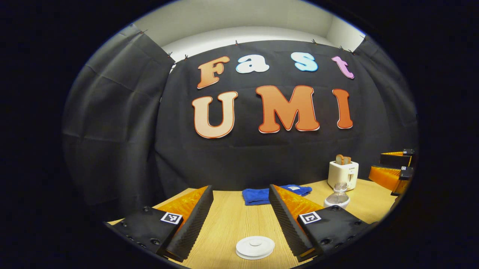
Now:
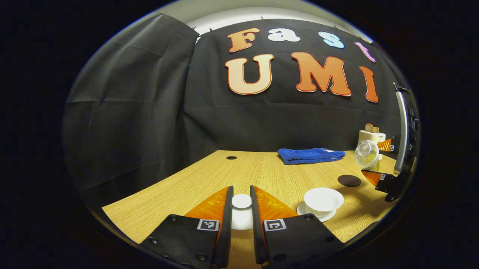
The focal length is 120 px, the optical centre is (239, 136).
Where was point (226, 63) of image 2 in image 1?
[193, 102]
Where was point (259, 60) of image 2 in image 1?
[224, 99]
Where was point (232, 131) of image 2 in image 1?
[199, 172]
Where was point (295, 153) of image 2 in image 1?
[257, 194]
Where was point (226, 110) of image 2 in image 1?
[192, 151]
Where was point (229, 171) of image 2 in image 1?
hidden
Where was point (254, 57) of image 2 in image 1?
[219, 96]
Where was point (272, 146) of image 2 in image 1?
[237, 186]
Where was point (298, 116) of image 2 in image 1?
[261, 157]
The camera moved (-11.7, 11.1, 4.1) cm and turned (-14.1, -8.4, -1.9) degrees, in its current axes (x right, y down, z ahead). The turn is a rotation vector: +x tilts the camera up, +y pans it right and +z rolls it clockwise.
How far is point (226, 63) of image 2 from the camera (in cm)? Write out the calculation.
In image 1: (193, 102)
Lens distortion: too large to triangulate
Estimated depth: about 71.8 cm
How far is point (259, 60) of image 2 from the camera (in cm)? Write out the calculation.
In image 1: (224, 99)
Lens distortion: too large to triangulate
Estimated depth: about 63.4 cm
